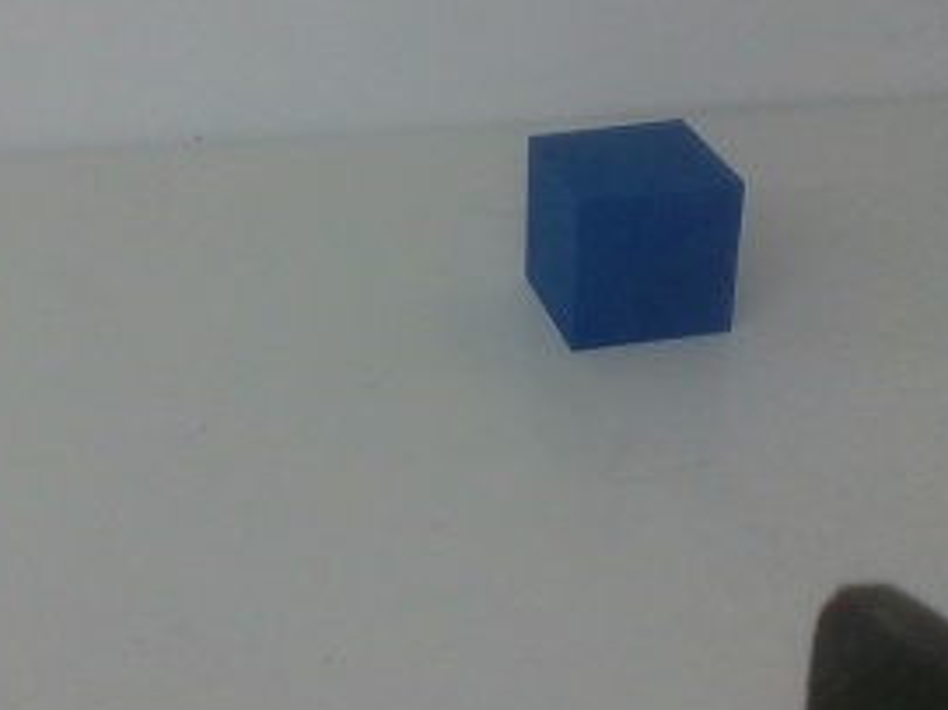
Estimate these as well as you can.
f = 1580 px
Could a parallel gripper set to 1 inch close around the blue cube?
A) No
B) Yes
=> A) No
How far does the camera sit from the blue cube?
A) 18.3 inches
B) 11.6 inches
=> A) 18.3 inches
